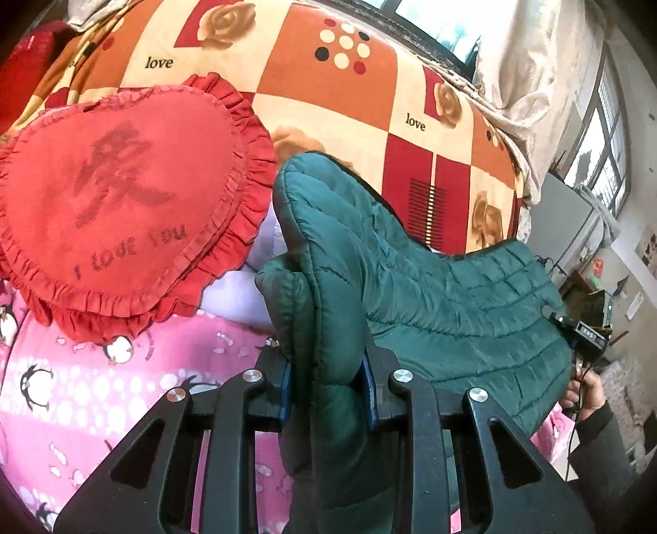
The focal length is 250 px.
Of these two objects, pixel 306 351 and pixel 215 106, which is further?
pixel 215 106

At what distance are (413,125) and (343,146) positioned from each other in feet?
0.59

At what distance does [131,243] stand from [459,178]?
635 mm

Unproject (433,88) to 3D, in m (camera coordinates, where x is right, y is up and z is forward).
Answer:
(0.251, 0.421, 0.439)

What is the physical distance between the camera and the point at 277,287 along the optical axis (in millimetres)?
89

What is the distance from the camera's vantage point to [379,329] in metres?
0.18

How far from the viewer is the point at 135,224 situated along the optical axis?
19.7 centimetres

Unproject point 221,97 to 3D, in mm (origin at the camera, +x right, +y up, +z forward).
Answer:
(-169, 279, 319)

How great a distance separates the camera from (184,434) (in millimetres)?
54

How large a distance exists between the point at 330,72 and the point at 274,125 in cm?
15.2

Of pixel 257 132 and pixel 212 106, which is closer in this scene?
pixel 212 106

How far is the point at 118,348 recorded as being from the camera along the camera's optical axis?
17.9 cm

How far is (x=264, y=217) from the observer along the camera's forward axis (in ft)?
1.11

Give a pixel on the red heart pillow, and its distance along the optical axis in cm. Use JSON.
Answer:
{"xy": [123, 198], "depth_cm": 18.9}

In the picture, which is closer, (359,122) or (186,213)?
(186,213)

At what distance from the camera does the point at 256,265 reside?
0.33 meters

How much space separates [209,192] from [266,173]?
0.371ft

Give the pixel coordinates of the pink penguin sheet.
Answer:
(82, 393)

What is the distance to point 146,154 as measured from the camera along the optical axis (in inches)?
8.25
